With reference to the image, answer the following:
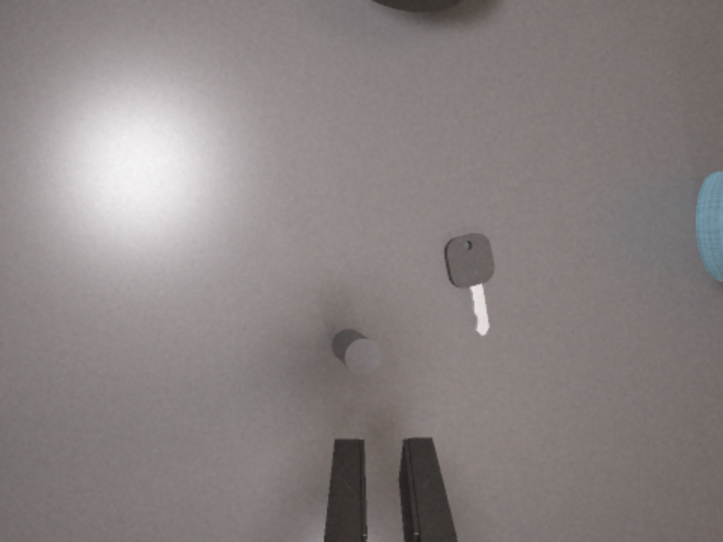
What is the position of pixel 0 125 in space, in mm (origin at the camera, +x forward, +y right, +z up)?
(154, -154, 63)

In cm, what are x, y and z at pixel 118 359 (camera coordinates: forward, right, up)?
(17.4, -10.0, -3.7)

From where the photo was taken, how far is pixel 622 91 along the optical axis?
24.5 centimetres

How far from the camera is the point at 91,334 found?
0.171 m

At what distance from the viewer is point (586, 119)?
23.6 cm

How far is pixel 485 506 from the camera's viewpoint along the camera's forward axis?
228 mm

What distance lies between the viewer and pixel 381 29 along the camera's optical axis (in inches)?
7.89

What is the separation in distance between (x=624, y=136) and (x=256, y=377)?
0.799 ft

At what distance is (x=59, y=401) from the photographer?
0.548ft

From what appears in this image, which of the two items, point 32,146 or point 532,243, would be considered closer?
point 32,146

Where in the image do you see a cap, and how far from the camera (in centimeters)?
(356, 351), 17.8 centimeters

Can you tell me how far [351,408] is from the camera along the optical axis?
8.01 inches

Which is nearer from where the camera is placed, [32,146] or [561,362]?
[32,146]

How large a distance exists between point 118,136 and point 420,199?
0.134 meters

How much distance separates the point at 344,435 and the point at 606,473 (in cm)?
18.0

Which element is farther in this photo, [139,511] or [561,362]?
[561,362]

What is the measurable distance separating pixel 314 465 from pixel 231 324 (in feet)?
0.245

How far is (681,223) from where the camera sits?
0.263 metres

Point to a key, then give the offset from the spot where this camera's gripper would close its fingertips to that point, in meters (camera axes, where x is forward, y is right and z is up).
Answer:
(472,271), offset (0.083, 0.045, 0.055)
